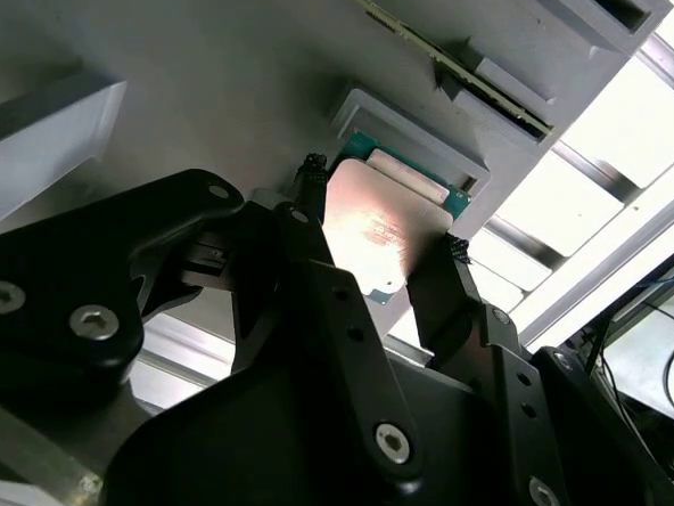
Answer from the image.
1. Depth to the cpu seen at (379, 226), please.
6 in
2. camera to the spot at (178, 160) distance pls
7 in
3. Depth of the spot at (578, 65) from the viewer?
6 in
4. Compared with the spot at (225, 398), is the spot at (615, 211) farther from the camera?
yes
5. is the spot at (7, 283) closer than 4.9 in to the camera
yes
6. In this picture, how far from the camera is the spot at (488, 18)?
6 in
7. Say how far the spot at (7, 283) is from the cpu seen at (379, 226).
4 in
